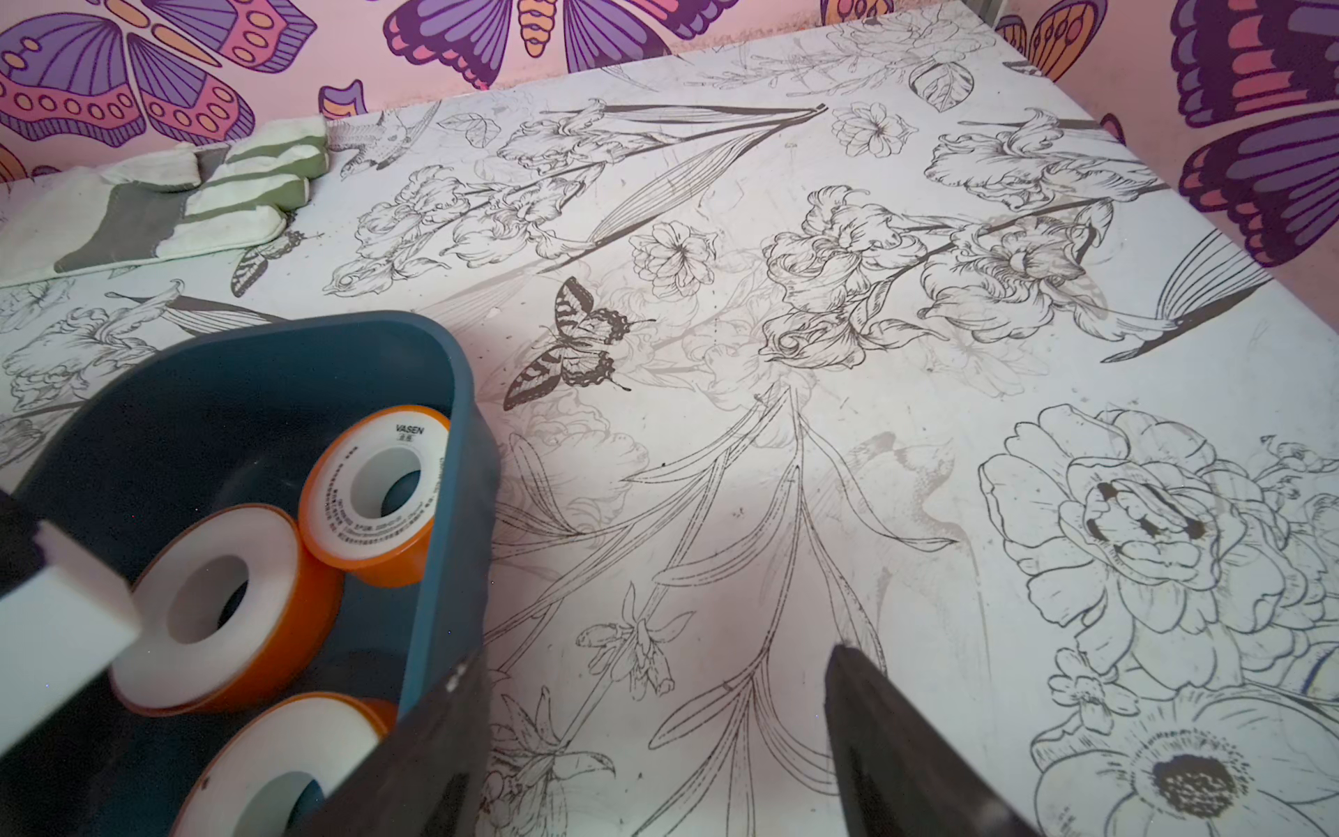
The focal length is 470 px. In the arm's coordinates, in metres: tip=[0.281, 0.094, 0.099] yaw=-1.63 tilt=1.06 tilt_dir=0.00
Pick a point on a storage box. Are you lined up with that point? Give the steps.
Storage box: at (450, 463)
Where the gripper would land if it went straight down: (688, 712)
Error right in the picture: about -0.074 m
Error up in the picture: about 0.063 m
Picture right, in the arm's axes = (cos(yaw), sin(yaw)) = (cos(-1.63), sin(-1.63)) = (-0.059, -0.998)
Picture up, in the arm's axes = (-sin(yaw), cos(yaw)) = (0.998, -0.059)
Move = error right * picture right + error up * picture up = -0.074 * (-0.059, -0.998) + 0.063 * (0.998, -0.059) = (0.067, 0.070) m
Goal = tip + move = (0.281, 0.094) + (0.067, 0.070) = (0.348, 0.164) m
Length of the move = sqrt(0.067^2 + 0.070^2) = 0.097 m
Lined up (within 0.02 m)? 0.097 >= 0.02, so no
